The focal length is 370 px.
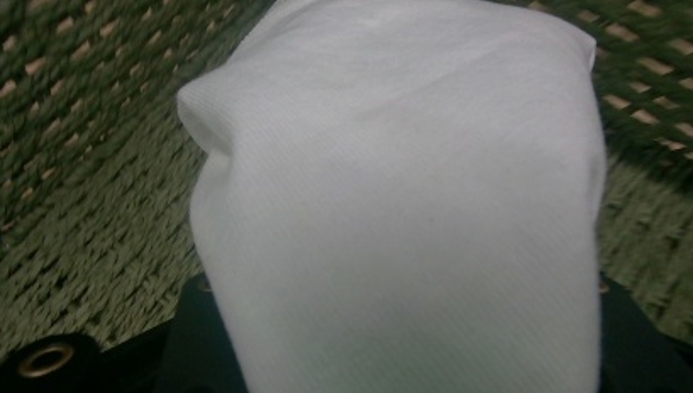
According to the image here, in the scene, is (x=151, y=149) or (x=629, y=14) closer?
(x=629, y=14)

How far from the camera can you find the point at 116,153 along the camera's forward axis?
0.154 meters

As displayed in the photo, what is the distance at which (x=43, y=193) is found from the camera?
0.141m

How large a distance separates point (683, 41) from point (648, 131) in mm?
38

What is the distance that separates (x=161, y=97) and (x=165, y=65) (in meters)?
0.014

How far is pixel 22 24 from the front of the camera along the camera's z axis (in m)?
0.106

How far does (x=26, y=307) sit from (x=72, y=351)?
95mm

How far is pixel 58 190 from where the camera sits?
14.5 centimetres

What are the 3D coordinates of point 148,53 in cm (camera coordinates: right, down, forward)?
(-7.8, -5.6, 14.3)

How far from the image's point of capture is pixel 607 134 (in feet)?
0.482

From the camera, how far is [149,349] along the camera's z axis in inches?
2.78

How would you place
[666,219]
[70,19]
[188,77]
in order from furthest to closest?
[188,77]
[666,219]
[70,19]

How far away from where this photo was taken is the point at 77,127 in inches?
5.36

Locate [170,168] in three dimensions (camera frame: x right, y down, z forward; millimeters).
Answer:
(-71, -11, 149)

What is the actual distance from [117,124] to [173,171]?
0.032m

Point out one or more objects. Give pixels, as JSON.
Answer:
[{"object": "cloth", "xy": [405, 214]}]

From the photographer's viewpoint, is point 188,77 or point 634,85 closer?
point 634,85

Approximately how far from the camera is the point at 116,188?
146mm
